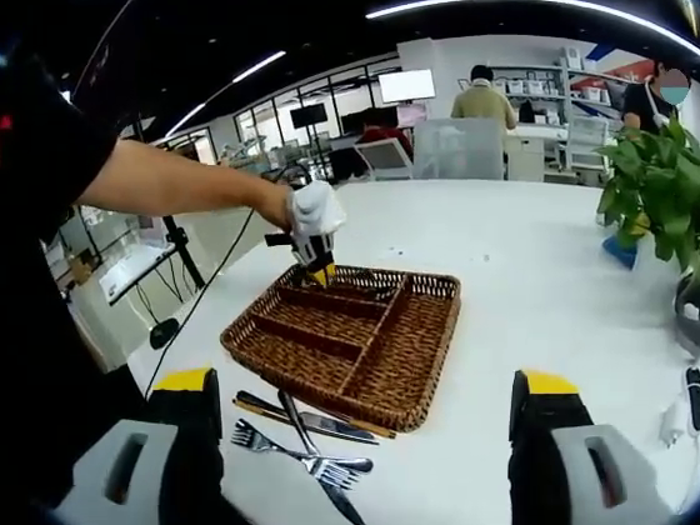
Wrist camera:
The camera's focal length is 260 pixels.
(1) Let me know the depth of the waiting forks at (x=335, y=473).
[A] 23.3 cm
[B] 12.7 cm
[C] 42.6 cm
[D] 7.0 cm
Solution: [A]
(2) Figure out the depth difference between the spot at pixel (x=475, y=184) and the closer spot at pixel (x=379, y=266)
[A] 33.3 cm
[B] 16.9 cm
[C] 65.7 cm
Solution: [A]
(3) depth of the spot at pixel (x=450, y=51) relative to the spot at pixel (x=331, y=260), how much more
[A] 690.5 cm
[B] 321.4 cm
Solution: [B]
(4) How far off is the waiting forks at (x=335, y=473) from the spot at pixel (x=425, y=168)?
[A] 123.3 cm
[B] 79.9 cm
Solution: [A]
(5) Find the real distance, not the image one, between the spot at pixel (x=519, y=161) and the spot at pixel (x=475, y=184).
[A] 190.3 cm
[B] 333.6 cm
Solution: [A]
